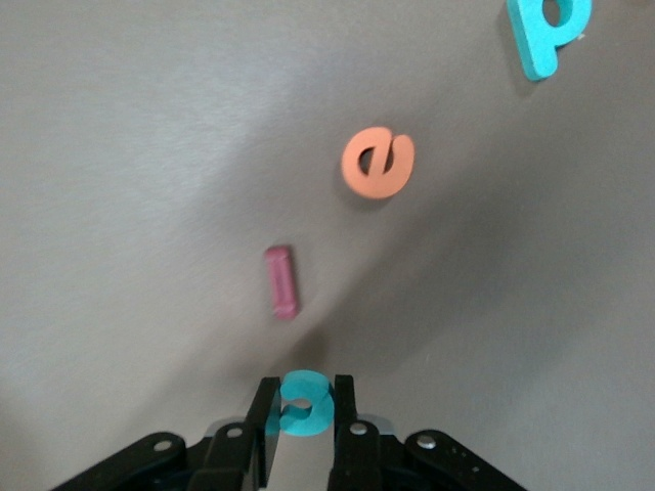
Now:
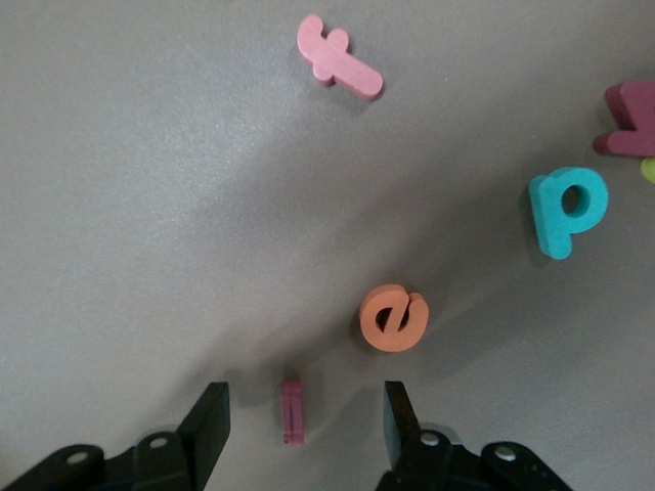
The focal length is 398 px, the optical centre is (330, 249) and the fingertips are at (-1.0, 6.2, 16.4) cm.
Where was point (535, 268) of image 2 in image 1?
[522, 98]
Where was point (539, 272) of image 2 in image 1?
[527, 103]
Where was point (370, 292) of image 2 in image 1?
[350, 137]
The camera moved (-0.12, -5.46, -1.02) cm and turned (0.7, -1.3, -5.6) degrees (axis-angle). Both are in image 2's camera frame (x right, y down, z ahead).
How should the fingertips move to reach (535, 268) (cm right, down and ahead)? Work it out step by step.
In image 1: (522, 98)
Lens distortion: small
With the camera's turn undone = (522, 98) rotated by (-0.7, 1.3, 5.6) degrees = (546, 122)
Parallax in y = 122 - 268 = -146 px
Pixels from centre = 122 - 249 = -127 px
Depth = (focal length * move down - pixels from centre * move ahead) / parallax = (398 * (-5.46) - (-127) * (-1.02)) / (-146) = (-2173.08 - 129.54) / (-146) = -2302.62 / (-146) = 15.8 cm
Right of the camera = (x - centre x) * depth / focal length = (535 - 330) * 15.8 / 398 = 8.1 cm
Down from the camera = (y - centre y) * depth / focal length = (268 - 249) * 15.8 / 398 = 0.8 cm
From the fingertips = (right, down, depth) - fingertips = (8.1, 0.8, 15.8) - (-1.0, 6.2, 16.4) = (9.1, -5.4, -0.6) cm
Between the fingers? no
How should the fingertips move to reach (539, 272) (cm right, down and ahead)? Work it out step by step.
In image 1: (527, 103)
Lens distortion: small
With the camera's turn undone = (527, 103) rotated by (-0.7, 1.3, 5.6) degrees = (551, 127)
Parallax in y = 127 - 272 = -145 px
Pixels from centre = 127 - 249 = -122 px
Depth = (focal length * move down - pixels from centre * move ahead) / parallax = (398 * (-5.46) - (-122) * (-1.02)) / (-145) = (-2173.08 - 124.44) / (-145) = -2297.52 / (-145) = 15.8 cm
Right of the camera = (x - centre x) * depth / focal length = (539 - 330) * 15.8 / 398 = 8.3 cm
Down from the camera = (y - centre y) * depth / focal length = (272 - 249) * 15.8 / 398 = 0.9 cm
From the fingertips = (right, down, depth) - fingertips = (8.3, 0.9, 15.8) - (-1.0, 6.2, 16.4) = (9.3, -5.3, -0.6) cm
Between the fingers? no
